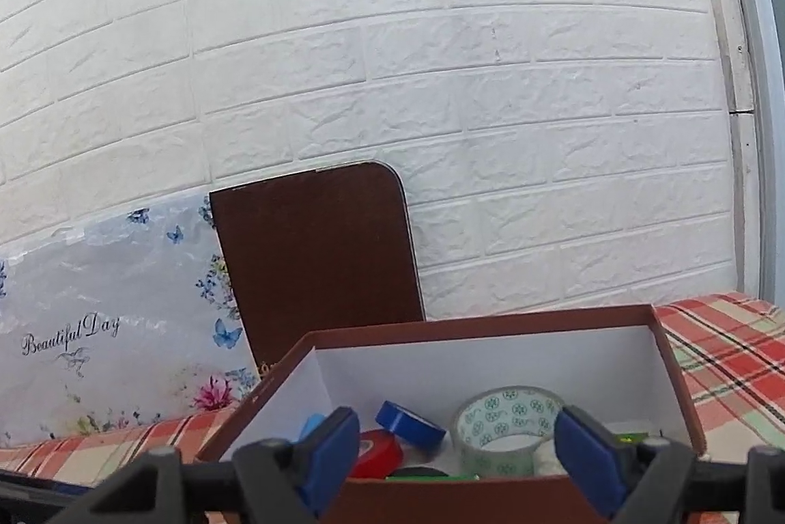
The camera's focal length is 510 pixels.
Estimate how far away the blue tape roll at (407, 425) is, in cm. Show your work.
Real span ≈ 5.3 cm
Opposite edges: (379, 411), (440, 443)
Span in pixels = sqrt((440 - 379)^2 + (443 - 411)^2) = 69 px
Distance from the camera = focal length * real span / span in pixels = 510 * 5.3 / 69 = 39.2 cm
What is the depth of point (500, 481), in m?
0.212
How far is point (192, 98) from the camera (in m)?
0.468
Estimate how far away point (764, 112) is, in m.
0.593
